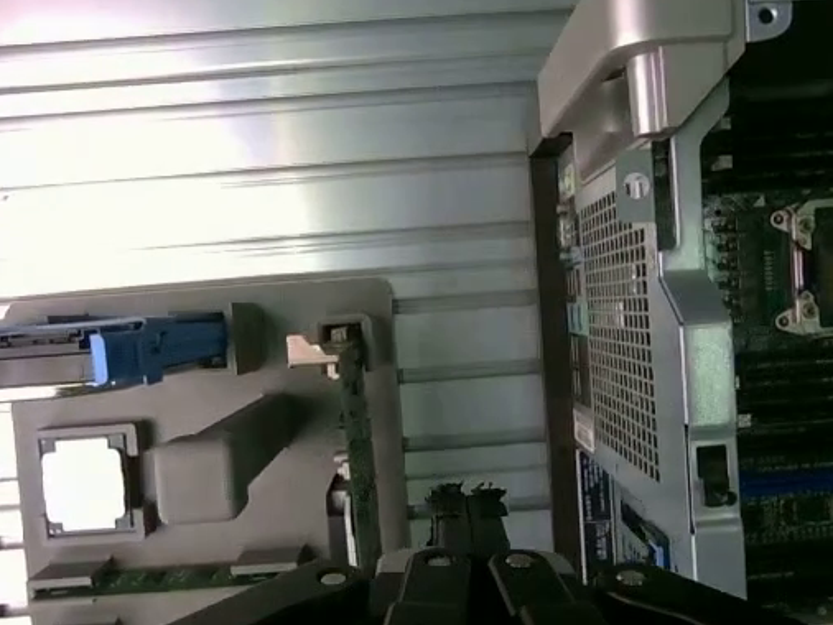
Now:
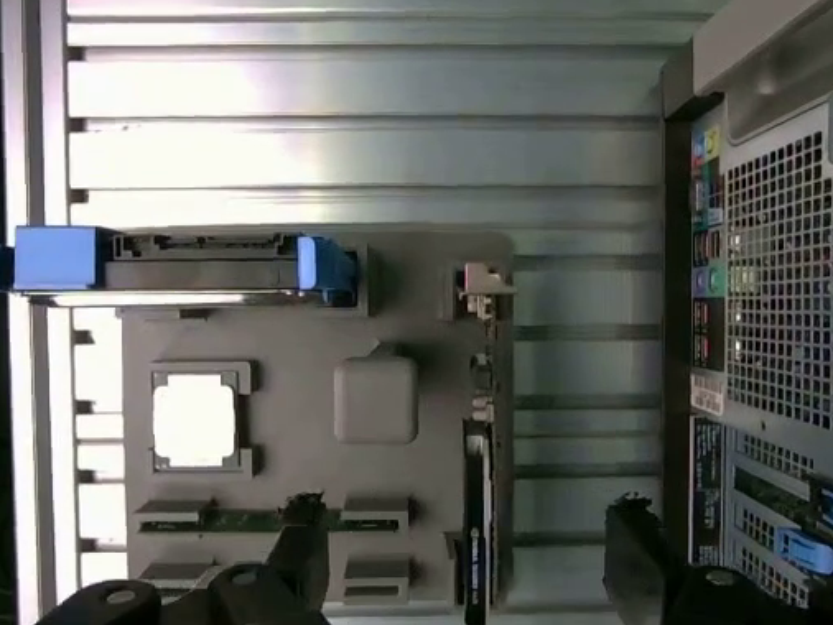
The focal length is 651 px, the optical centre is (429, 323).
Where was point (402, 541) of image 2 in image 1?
hidden
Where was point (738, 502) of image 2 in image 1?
[625, 535]
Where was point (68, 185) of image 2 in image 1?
out of view
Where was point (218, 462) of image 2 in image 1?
[110, 524]
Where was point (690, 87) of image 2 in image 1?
[540, 129]
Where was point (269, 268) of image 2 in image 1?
[74, 362]
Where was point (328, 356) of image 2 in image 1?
[216, 411]
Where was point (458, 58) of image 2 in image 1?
[325, 108]
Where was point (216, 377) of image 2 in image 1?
[102, 440]
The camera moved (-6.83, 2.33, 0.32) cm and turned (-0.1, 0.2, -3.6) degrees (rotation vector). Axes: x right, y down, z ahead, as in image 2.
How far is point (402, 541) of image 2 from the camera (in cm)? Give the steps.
In image 1: hidden, so can't triangulate
Depth ≈ 36.5 cm
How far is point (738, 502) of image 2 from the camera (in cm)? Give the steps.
In image 1: (625, 535)
Lens distortion: small
Corrected for the turn = (625, 535) rotated by (0.1, -0.2, 3.6) degrees = (609, 545)
Disparity in x = 609 − 738 = -129 px
Pixels from centre = 609 − 429 = 180 px
Depth = (focal length × move right − pixels from centre × move ahead) ÷ disparity = (651 × (-6.83) − 180 × 0.32) ÷ (-129) = (-4446.33 − 57.6) ÷ (-129) = -4503.93 ÷ (-129) = 34.9 cm
